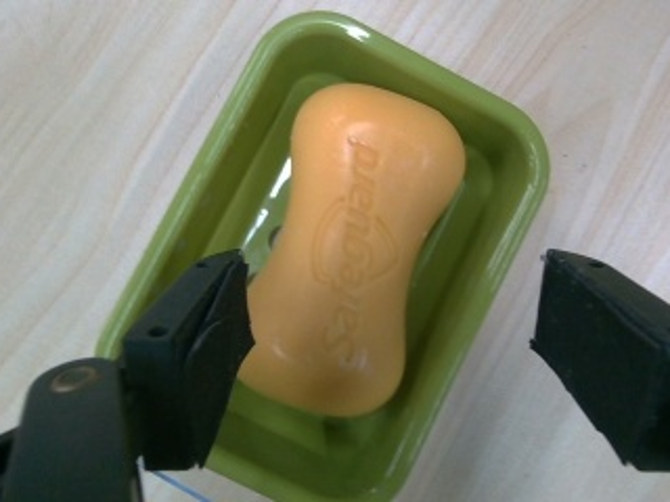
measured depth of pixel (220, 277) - 8.5 cm.
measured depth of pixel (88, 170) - 15.4 cm.
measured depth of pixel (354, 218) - 12.0 cm.
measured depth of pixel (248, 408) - 14.4 cm.
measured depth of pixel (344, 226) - 12.0 cm.
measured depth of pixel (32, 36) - 15.5 cm.
